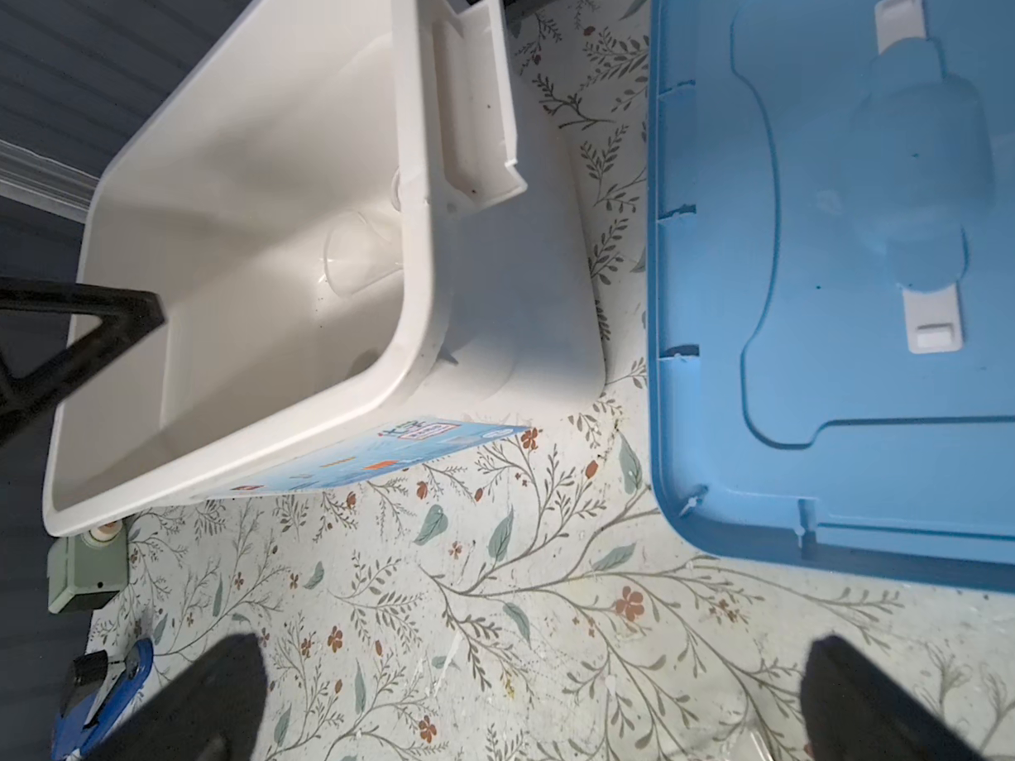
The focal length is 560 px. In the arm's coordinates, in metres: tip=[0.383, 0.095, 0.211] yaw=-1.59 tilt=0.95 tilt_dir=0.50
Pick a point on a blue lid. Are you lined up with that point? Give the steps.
Blue lid: at (1007, 88)
Going straight down, the gripper lands at: (778, 586)
Error right in the image ≈ 0.120 m
Error up in the image ≈ 0.187 m
Image right, in the arm's axes = (cos(yaw), sin(yaw)) = (cos(-1.59), sin(-1.59)) = (-0.019, -1.000)
Image up, in the arm's axes = (-sin(yaw), cos(yaw)) = (1.000, -0.019)
Move = error right × image right + error up × image up = 0.120 × (-0.019, -1.000) + 0.187 × (1.000, -0.019) = (0.185, -0.124) m
New position = tip + move = (0.383, 0.095) + (0.185, -0.124) = (0.568, -0.029) m
Length of the move = √(0.185² + (-0.124)²) = 0.223 m
Lined up (within 0.02 m)? 0.223 ≥ 0.02, so no
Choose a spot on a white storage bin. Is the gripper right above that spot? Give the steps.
White storage bin: at (345, 136)
Going straight down, the gripper lands at: (778, 586)
Error right in the image ≈ -0.218 m
Error up in the image ≈ 0.263 m
Image right, in the arm's axes = (cos(yaw), sin(yaw)) = (cos(-1.59), sin(-1.59)) = (-0.019, -1.000)
Image up, in the arm's axes = (-sin(yaw), cos(yaw)) = (1.000, -0.019)
Move = error right × image right + error up × image up = -0.218 × (-0.019, -1.000) + 0.263 × (1.000, -0.019) = (0.267, 0.213) m
New position = tip + move = (0.383, 0.095) + (0.267, 0.213) = (0.650, 0.308) m
Length of the move = √(0.267² + 0.213²) = 0.342 m
Lined up (within 0.02 m)? 0.342 ≥ 0.02, so no
